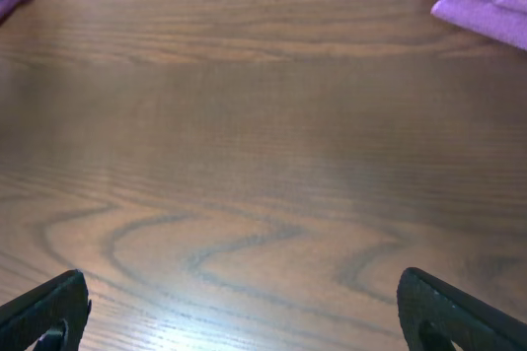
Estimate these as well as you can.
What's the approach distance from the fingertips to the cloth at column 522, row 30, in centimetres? approximately 22.2 cm
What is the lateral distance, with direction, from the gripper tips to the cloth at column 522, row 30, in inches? right: 9.3 in
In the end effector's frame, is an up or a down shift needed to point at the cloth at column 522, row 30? up
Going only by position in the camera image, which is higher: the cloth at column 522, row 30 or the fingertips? the cloth at column 522, row 30
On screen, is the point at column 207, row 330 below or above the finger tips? below
